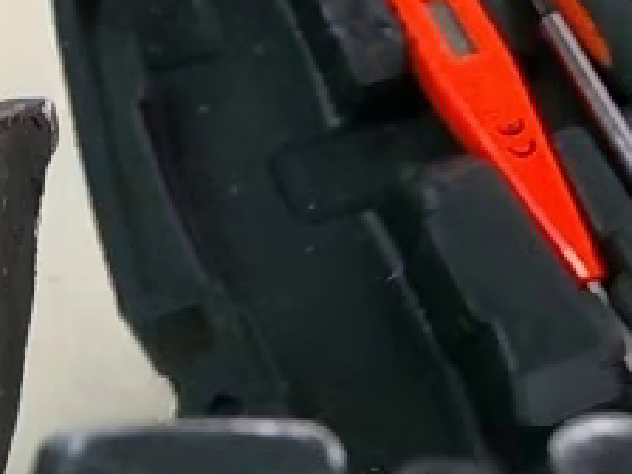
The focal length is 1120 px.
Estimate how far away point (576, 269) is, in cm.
19.6
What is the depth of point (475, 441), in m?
0.191
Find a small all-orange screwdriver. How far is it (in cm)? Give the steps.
Pixel: (450, 43)
Edges: (438, 112), (521, 70)
Size in the image = √((521 − 438)² + (112 − 70)²) = 93 px
Real size ≈ 1.9 cm
Depth = focal length × real size ÷ size in the image = 1120 × 1.9 ÷ 93 = 22.9 cm
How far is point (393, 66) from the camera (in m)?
0.226
